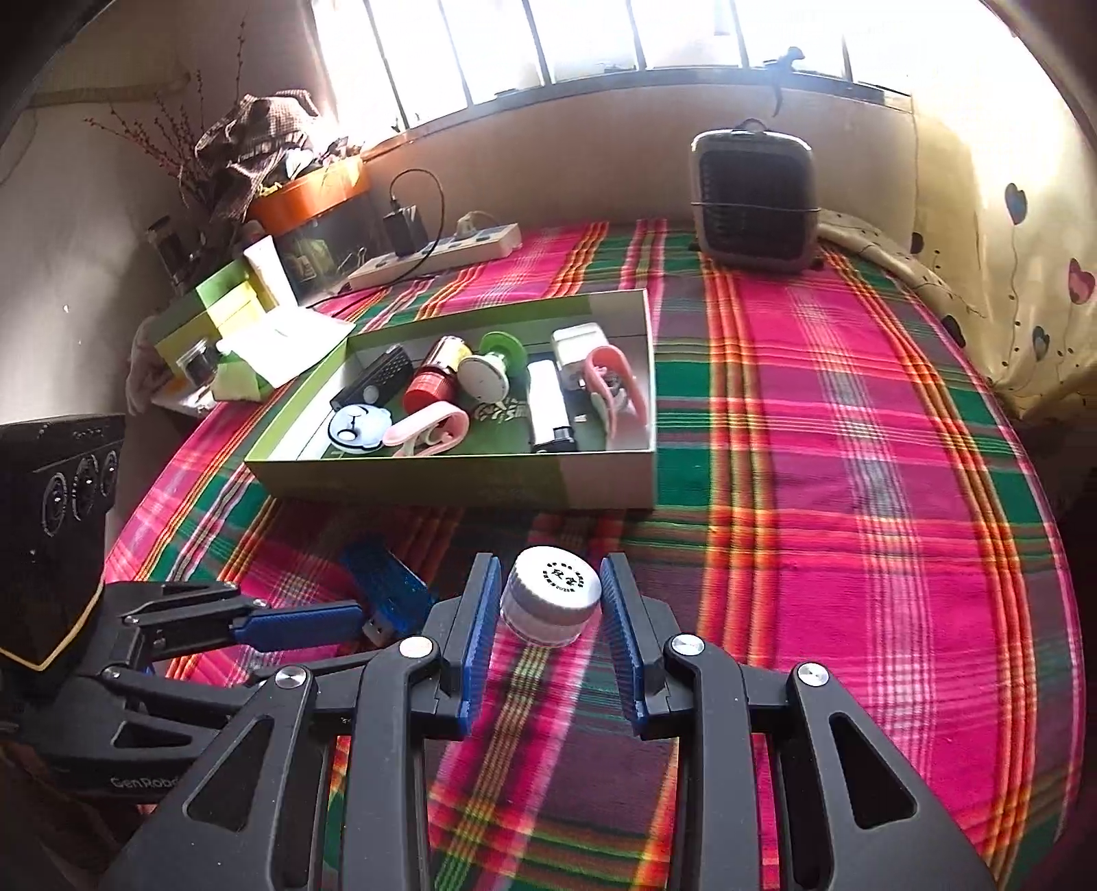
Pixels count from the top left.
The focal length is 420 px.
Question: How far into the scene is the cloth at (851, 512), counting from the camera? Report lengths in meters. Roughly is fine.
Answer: About 0.15 m from the camera.

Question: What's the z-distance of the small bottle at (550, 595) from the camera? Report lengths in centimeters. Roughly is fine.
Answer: Roughly 11 cm from the viewpoint.

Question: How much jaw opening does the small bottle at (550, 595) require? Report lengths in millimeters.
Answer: Just about 25 mm.

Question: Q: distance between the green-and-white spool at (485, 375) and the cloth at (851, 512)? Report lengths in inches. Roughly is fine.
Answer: Best guess: 8 in.

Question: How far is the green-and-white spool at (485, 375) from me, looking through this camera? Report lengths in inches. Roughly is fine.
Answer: Roughly 9 in.

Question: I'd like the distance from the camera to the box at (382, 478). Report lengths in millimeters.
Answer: 195 mm.

